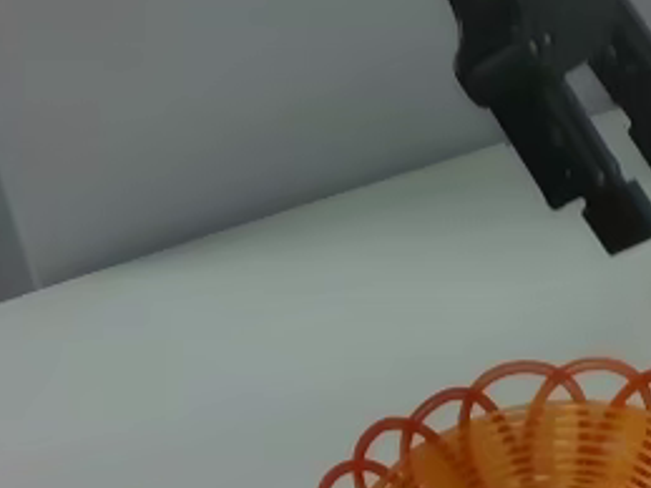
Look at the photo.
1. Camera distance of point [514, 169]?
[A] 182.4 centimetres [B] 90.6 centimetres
B
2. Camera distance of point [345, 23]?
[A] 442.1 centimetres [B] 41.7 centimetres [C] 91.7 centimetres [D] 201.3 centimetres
C
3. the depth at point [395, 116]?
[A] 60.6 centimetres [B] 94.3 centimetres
B
